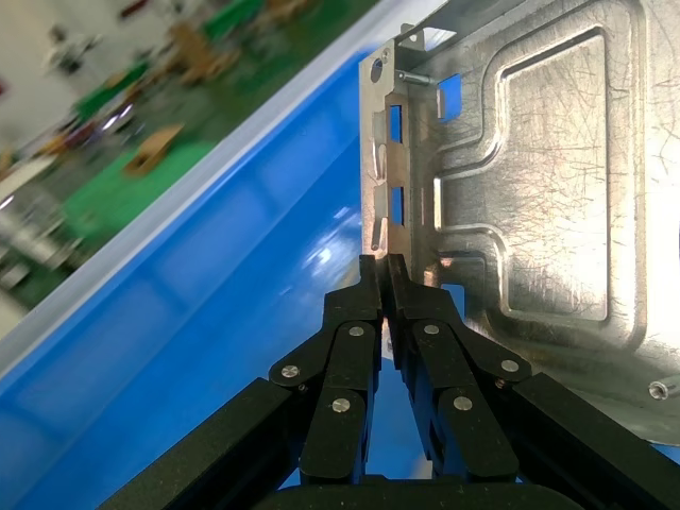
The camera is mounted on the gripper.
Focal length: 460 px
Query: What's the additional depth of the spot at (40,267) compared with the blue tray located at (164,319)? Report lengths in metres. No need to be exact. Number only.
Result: 2.34
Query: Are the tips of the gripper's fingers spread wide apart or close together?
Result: The tips of the gripper's fingers are close together.
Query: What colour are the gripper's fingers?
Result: Black
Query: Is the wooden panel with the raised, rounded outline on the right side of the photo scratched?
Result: The panel on the right is scratched, but it is made of metal rather than wood.
